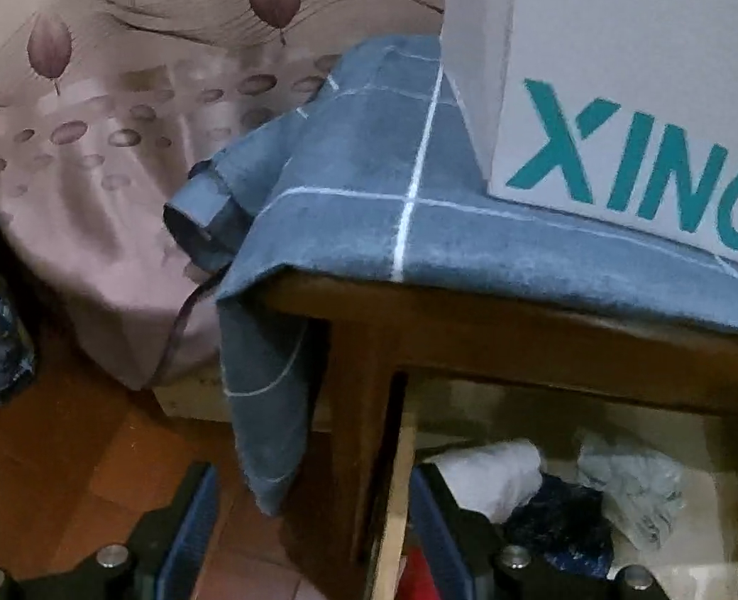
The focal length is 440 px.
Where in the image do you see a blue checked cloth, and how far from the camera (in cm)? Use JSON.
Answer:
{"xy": [376, 183], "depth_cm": 14.5}

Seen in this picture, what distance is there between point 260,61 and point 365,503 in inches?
17.46

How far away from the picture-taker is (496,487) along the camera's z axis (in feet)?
0.812

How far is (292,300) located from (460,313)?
52 mm

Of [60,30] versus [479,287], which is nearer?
[479,287]

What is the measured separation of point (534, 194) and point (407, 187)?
0.145 ft

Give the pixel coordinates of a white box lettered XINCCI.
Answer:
(667, 98)

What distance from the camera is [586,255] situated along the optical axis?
115 mm

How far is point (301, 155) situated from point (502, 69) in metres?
0.083

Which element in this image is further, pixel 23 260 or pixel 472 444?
pixel 23 260

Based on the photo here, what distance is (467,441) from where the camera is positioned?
1.066 feet

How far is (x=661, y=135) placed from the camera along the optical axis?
0.116 metres

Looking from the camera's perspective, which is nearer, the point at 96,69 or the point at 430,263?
the point at 430,263

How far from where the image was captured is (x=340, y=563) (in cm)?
48.6

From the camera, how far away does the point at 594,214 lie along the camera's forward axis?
0.141 m

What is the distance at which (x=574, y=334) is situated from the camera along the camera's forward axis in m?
0.130

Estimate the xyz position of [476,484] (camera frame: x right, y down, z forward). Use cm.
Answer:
(6.8, 11.0, 24.4)

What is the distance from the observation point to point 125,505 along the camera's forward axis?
51.2cm

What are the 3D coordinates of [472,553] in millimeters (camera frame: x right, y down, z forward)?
(22, 49, 75)
